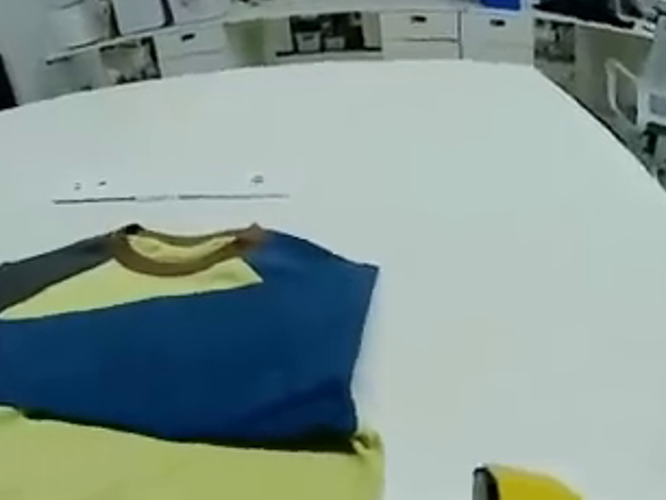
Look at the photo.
From this vantage point, how far off is the large white table at pixel (543, 242)?
=> 37.4 cm
please estimate depth for the surface at (16, 9)
=> 210.4 cm
Farther one, the surface at (251, 416) or the surface at (266, 242)?
=> The surface at (266, 242)
From the camera, how far is the surface at (490, 144)?
=> 54.7 cm
Looking at this photo, what's the depth of the surface at (14, 461)?
=> 20.1 cm
How much farther off is the surface at (344, 307) than the surface at (323, 479)?
=> 9.8 cm
Report the point-to-point distance between the surface at (251, 416) and the large white table at pixel (543, 242).
=> 28.4 cm
The surface at (323, 479) to the surface at (16, 9), how far?
=> 317.4 cm
